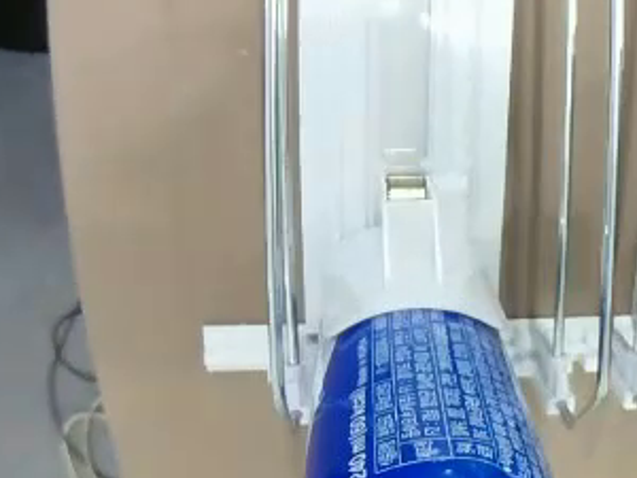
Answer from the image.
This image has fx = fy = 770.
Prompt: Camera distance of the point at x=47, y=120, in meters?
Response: Approx. 1.167 meters

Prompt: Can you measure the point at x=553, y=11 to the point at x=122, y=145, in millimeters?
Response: Approx. 146 millimeters

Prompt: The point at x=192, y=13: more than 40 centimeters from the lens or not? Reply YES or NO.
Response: NO

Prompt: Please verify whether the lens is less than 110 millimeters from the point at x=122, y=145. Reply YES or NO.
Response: NO

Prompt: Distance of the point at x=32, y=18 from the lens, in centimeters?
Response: Approx. 74.6 centimeters

